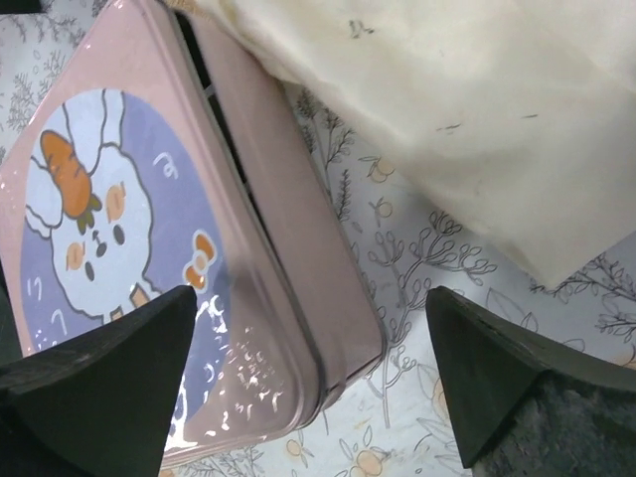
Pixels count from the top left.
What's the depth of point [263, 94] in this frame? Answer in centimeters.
It's roughly 20.2 cm from the lens.
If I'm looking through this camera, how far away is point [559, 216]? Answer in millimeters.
About 151 mm.
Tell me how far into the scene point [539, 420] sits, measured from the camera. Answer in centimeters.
Point [539, 420] sits about 7.7 cm away.
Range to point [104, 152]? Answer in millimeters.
I'd estimate 191 mm.
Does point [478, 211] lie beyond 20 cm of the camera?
nope
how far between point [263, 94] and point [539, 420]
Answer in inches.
About 6.8 in.
